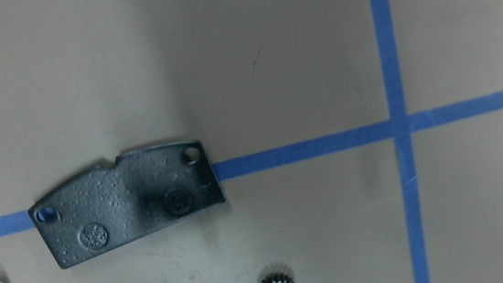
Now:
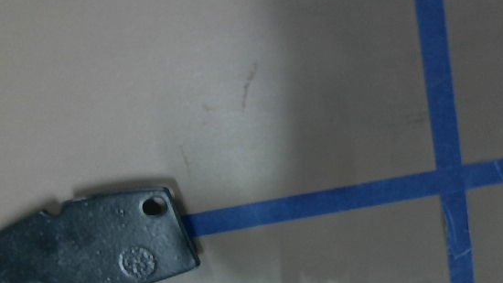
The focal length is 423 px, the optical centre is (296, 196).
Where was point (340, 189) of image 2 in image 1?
[324, 137]
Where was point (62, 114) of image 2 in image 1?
[110, 87]
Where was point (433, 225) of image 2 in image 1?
[390, 161]
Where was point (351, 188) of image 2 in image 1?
[332, 136]
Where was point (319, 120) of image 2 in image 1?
[308, 86]
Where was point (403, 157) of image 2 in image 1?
[367, 111]
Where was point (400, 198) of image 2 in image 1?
[366, 141]
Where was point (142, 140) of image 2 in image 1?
[175, 106]
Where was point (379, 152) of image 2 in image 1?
[351, 108]
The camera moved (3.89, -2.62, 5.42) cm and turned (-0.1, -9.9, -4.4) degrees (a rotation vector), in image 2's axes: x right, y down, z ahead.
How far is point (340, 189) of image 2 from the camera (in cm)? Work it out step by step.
Same point in image 1: (324, 137)
Lens distortion: small
With the camera's turn undone = (324, 137) rotated by (0.1, 9.9, 4.4) degrees = (404, 140)
Disparity in x = 404 - 340 = 64 px
Pixels from centre = 404 - 296 = 108 px
Depth = (focal length * move right - pixels from centre * move ahead) / disparity = (423 * 3.89 - 108 * 5.42) / 64 = (1645.47 - 585.36) / 64 = 1060.11 / 64 = 16.6 cm
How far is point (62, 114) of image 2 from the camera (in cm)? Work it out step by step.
Same point in image 1: (110, 87)
Lens distortion: small
With the camera's turn undone = (110, 87) rotated by (0.1, 9.9, 4.4) degrees = (200, 82)
Disparity in x = 200 - 62 = 138 px
Pixels from centre = 200 - 296 = -96 px
Depth = (focal length * move right - pixels from centre * move ahead) / disparity = (423 * 3.89 - (-96) * 5.42) / 138 = (1645.47 - (-520.32)) / 138 = 2165.79 / 138 = 15.7 cm
